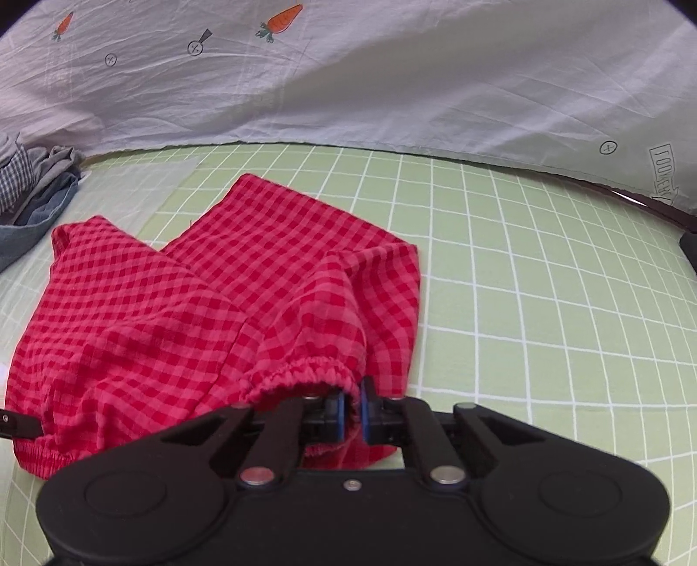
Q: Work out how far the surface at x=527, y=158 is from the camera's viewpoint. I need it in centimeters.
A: Around 34.0 centimetres
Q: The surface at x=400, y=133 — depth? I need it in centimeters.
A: Around 37.4 centimetres
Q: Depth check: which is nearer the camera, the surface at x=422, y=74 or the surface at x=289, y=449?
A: The surface at x=289, y=449
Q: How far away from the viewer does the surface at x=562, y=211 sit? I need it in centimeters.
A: Around 32.1 centimetres
